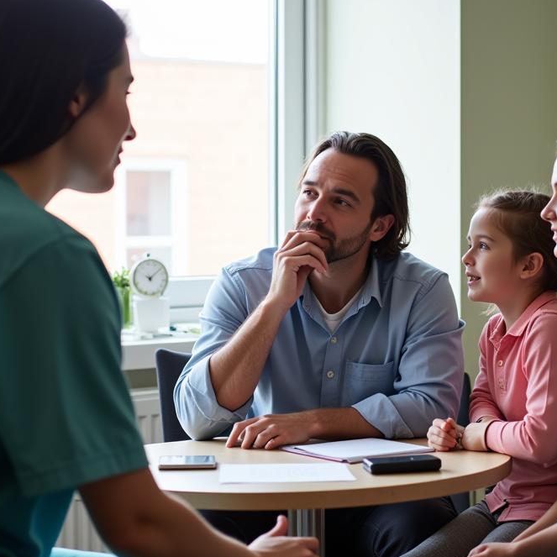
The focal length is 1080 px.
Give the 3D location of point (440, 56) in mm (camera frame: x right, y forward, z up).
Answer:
(466, 3108, 637)

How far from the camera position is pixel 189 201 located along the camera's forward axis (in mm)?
3353

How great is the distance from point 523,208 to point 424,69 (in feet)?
3.54

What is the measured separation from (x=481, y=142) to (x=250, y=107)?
0.78 metres

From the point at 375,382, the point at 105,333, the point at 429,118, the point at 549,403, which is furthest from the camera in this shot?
the point at 429,118

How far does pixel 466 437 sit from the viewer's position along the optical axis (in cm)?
204

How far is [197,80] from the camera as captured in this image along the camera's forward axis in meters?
3.35

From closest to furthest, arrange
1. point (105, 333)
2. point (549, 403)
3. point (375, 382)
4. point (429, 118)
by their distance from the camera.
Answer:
point (105, 333)
point (549, 403)
point (375, 382)
point (429, 118)

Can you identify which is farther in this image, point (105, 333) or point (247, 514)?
point (247, 514)

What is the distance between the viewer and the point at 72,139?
133 centimetres

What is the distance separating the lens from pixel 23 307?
1.11 meters

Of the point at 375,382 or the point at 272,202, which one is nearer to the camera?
the point at 375,382

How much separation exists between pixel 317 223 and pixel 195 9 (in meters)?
1.24

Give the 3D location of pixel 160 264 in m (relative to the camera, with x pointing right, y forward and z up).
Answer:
(-0.34, 3.09, 0.04)

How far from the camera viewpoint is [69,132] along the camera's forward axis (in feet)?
4.31

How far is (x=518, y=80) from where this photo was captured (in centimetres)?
319

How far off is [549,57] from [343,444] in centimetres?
169

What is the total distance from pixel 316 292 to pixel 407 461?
72 cm

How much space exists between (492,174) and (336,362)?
1049mm

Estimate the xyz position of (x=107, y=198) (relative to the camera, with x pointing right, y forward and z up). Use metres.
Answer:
(-0.50, 3.20, 0.24)

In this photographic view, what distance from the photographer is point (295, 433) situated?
208 centimetres

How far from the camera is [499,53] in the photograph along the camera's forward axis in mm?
3144

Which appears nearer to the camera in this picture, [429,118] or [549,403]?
[549,403]
